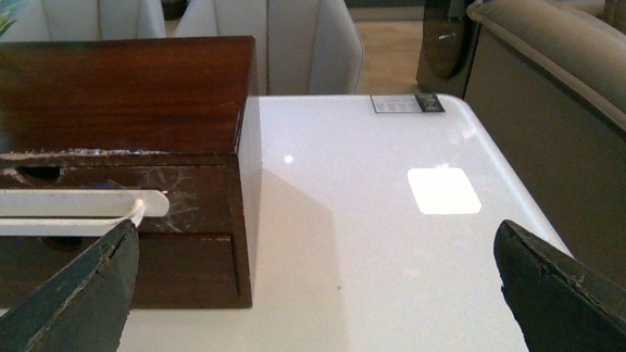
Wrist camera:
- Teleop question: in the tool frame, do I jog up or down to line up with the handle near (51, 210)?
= down
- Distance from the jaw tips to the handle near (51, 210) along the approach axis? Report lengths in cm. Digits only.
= 22.1
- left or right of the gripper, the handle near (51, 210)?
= left
